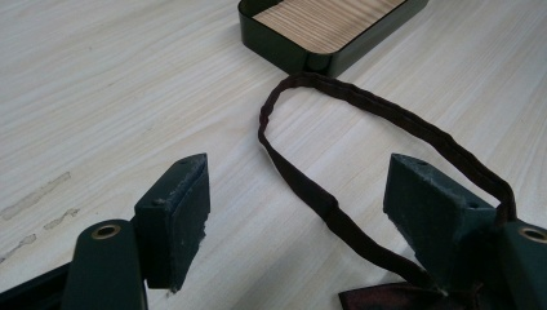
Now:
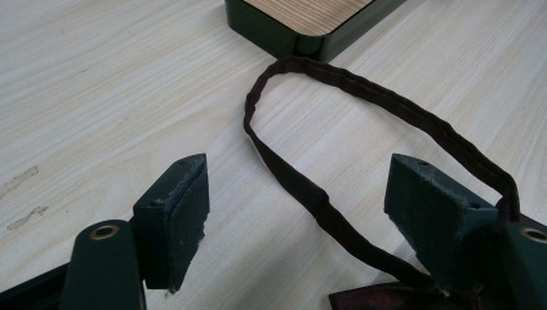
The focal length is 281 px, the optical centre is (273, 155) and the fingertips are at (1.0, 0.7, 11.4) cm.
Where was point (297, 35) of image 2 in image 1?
[307, 53]
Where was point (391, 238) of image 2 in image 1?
[397, 241]
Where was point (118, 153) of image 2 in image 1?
[142, 160]
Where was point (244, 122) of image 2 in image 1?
[258, 132]
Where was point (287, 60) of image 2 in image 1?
[297, 75]
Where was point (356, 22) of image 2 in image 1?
[362, 40]
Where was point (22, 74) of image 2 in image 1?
[55, 87]
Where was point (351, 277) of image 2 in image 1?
[359, 276]
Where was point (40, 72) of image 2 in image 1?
[71, 86]
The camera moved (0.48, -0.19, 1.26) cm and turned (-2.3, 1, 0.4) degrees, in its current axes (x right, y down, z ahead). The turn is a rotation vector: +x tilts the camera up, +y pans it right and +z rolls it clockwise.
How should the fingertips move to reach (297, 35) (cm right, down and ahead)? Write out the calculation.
Same point in image 1: (307, 53)
Lens distortion: small
Without the rotation = (307, 53) rotated by (2.3, -1, -0.4) degrees = (302, 40)
Parallax in x = 302 − 297 = 5 px, too small to triangulate
Depth ≈ 18.3 cm
Right of the camera = (x − centre x) × depth ÷ focal length = (297 − 273) × 18.3 ÷ 281 = 1.6 cm
Down from the camera = (y − centre y) × depth ÷ focal length = (35 − 155) × 18.3 ÷ 281 = -7.8 cm
Offset = (right, down, depth) − fingertips = (1.6, -7.8, 18.3) − (1.0, 0.7, 11.4) = (0.6, -8.5, 6.9) cm
Between the fingers? no
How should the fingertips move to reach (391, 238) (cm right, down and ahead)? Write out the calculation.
Same point in image 1: (397, 241)
Lens distortion: small, but the parallax is too slight for a reliable depth
Depth ≈ 14.7 cm
Right of the camera = (x − centre x) × depth ÷ focal length = (391 − 273) × 14.7 ÷ 281 = 6.2 cm
Down from the camera = (y − centre y) × depth ÷ focal length = (238 − 155) × 14.7 ÷ 281 = 4.3 cm
Offset = (right, down, depth) − fingertips = (6.2, 4.3, 14.7) − (1.0, 0.7, 11.4) = (5.2, 3.6, 3.3) cm
Between the fingers? no
